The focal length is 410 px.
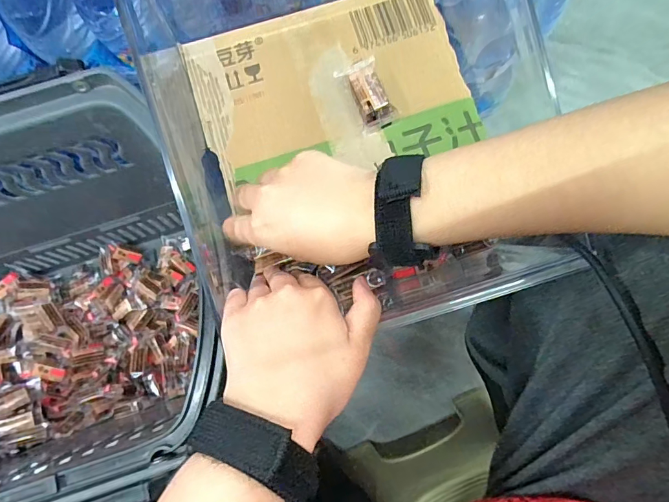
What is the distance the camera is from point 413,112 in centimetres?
33.7

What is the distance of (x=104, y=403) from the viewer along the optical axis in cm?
56.4

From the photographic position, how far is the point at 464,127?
331 millimetres

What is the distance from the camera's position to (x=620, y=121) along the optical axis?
17.5cm

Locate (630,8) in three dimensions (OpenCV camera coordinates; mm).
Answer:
(566, -465, 784)

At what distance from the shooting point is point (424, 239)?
213 millimetres

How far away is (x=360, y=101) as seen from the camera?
0.33 meters

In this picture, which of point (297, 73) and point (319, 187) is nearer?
point (319, 187)

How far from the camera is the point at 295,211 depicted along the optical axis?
24.8 cm

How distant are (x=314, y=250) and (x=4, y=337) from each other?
0.60m

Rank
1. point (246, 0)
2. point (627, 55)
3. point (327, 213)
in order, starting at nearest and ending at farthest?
point (327, 213), point (246, 0), point (627, 55)

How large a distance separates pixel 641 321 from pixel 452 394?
50.0 cm

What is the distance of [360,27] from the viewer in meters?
0.35

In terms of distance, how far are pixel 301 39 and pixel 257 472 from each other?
328mm

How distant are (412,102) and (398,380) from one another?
49.8cm

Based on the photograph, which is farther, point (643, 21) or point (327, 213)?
point (643, 21)

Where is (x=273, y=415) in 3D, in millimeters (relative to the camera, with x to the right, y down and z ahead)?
(-28, 76, 190)

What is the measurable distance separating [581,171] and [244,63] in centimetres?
28.4

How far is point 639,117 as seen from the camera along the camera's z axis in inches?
6.71

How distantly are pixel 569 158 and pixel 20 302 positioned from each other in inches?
29.40

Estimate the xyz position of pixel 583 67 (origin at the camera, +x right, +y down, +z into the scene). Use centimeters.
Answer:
(47.3, -34.9, 77.9)

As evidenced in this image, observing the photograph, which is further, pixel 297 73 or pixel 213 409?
pixel 297 73

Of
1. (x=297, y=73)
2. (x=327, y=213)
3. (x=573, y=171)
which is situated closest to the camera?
(x=573, y=171)
